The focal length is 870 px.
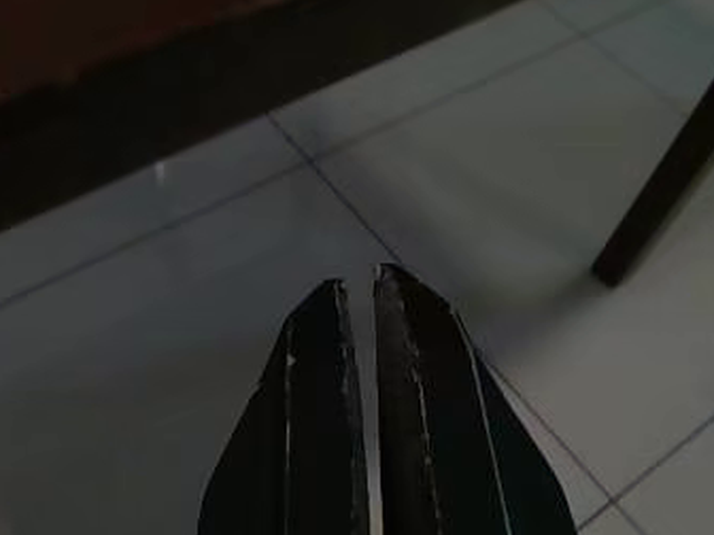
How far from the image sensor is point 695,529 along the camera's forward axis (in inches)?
34.75

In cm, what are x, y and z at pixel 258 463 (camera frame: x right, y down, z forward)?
(-0.9, 1.8, 7.9)

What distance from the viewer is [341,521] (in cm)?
7.1

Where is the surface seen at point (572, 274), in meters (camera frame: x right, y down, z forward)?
(0.250, 0.007, 1.034)

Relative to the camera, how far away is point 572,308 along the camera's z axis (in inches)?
39.51

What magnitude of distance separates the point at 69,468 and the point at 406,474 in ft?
2.744

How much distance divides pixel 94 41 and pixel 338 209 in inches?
32.81

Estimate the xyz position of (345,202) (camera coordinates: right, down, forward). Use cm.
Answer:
(-1.7, -8.1, 106.5)

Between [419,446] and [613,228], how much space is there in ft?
3.488

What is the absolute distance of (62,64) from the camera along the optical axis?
21.7cm

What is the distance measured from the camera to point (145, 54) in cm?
22.8

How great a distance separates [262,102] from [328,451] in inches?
8.46

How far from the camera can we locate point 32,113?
0.219 metres

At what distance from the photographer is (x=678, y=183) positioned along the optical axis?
88.5 cm

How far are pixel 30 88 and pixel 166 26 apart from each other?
4.2 centimetres

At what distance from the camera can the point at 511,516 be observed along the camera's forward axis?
0.074 m

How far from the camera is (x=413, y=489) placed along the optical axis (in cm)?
7.5
